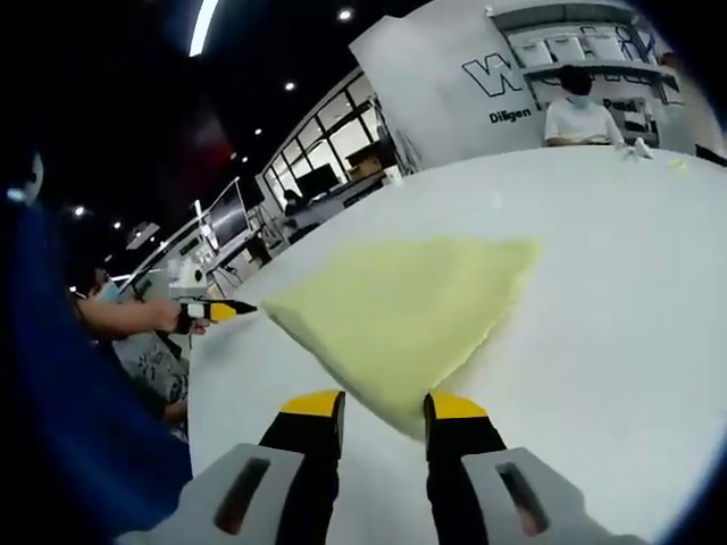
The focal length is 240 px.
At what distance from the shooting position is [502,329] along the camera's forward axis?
165 millimetres

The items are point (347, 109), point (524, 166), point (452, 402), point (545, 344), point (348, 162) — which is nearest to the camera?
point (452, 402)

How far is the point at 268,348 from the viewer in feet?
0.99

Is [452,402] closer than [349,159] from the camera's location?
Yes

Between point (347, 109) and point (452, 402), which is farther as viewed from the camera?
point (347, 109)

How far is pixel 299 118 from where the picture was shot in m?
3.94

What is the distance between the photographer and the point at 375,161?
251.9 centimetres

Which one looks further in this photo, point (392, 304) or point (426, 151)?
point (426, 151)

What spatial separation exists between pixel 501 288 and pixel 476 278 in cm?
3.4

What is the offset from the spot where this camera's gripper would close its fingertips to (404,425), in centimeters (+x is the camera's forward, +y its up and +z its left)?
(0.8, -3.7, -0.6)

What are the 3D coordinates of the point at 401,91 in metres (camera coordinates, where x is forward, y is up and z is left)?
(2.100, 2.221, -0.274)

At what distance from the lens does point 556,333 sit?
0.444 feet

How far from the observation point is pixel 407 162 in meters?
2.47

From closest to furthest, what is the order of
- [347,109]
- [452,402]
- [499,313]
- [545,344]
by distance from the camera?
[452,402] → [545,344] → [499,313] → [347,109]

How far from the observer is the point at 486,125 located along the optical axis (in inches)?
77.19

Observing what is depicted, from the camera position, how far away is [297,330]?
302 mm

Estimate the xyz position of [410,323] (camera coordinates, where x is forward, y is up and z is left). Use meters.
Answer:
(0.220, -0.037, -0.031)

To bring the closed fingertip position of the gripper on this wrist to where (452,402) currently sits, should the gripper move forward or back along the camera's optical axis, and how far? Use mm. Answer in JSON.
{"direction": "back", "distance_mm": 36}

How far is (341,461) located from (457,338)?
4.99 inches

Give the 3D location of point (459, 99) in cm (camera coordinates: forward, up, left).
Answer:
(190.2, 198.5, -87.9)

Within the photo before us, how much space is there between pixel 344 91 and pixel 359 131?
2.706 feet

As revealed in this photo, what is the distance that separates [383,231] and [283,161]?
605.0 centimetres

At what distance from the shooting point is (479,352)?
0.524ft

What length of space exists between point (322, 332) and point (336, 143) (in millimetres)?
4687

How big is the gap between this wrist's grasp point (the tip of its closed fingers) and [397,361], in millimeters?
60

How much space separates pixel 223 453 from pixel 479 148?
2918 millimetres

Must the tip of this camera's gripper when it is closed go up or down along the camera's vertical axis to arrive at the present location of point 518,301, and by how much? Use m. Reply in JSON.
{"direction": "up", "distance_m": 0.040}
